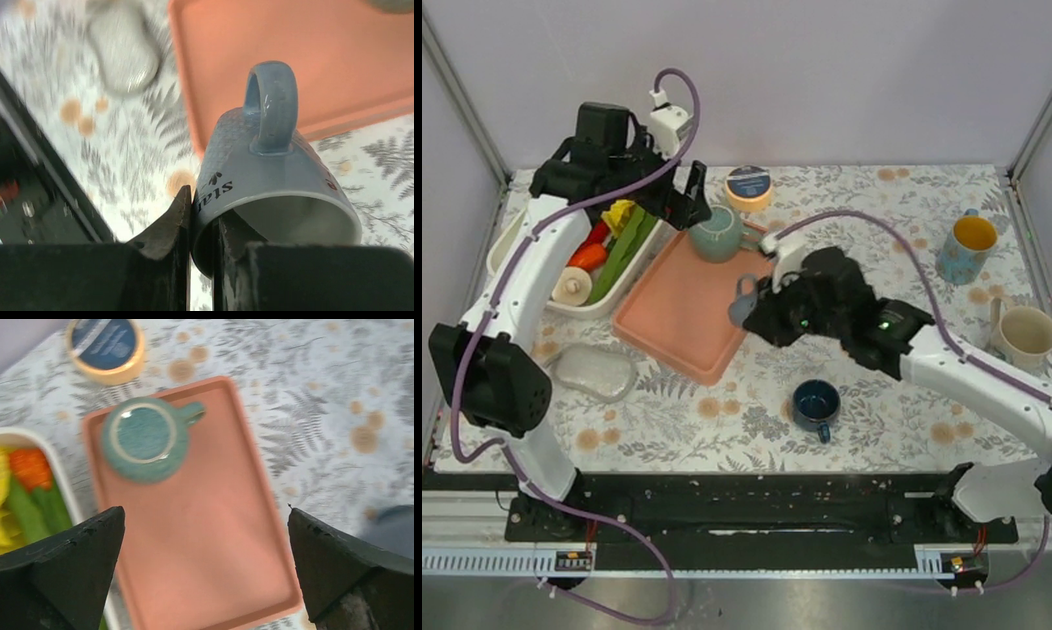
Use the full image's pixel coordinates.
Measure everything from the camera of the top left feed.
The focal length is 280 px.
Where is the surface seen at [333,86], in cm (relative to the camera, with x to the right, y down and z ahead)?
(14.0, -7.5, 31.1)

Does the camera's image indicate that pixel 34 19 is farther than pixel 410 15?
Yes

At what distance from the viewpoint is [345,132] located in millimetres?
315

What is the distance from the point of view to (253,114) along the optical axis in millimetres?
134

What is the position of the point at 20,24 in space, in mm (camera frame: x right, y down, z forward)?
(-325, -228, 482)

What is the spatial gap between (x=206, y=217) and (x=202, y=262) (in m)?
0.025

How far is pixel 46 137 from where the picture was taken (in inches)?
16.88

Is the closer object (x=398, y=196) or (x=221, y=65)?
(x=398, y=196)

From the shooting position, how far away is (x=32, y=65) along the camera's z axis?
1.507 ft

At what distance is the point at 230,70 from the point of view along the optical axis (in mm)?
346

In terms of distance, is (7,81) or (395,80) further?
(7,81)

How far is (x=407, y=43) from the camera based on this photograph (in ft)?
0.977

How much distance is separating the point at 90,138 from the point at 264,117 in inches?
14.25

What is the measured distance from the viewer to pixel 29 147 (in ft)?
1.419

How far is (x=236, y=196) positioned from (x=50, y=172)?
1.319 feet

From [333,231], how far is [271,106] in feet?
0.241

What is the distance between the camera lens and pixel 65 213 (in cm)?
39.7
